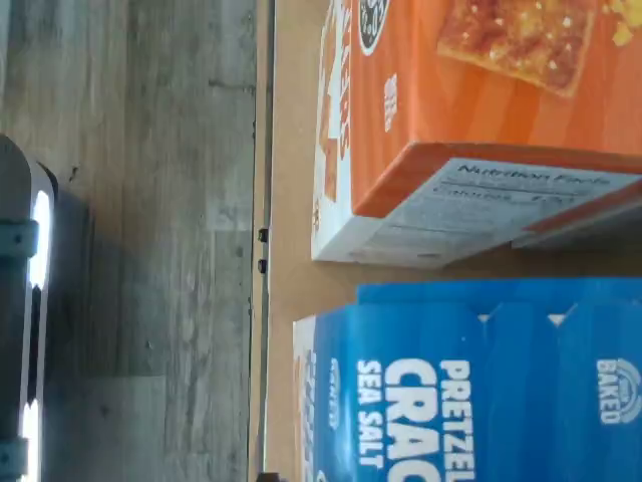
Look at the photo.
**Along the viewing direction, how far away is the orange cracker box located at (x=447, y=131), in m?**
0.134m

